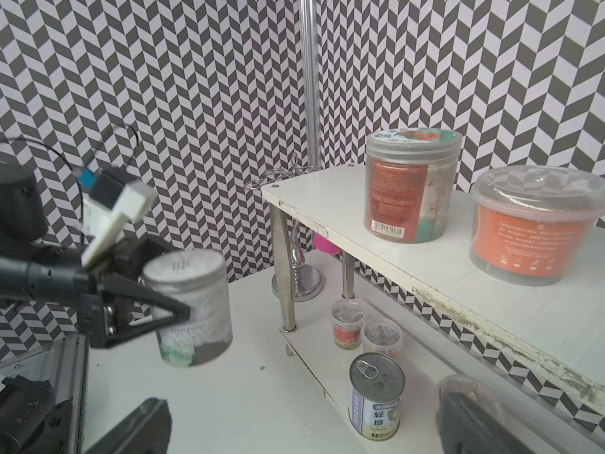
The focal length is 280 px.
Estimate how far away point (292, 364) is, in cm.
58.0
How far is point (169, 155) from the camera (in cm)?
67.9
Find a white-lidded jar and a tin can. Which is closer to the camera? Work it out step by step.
White-lidded jar: pixel (412, 157), depth: about 23.7 cm
Tin can: pixel (376, 373), depth: about 39.3 cm
Comparison: 23.7 < 39.3
Closer: white-lidded jar
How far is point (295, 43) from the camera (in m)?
0.749
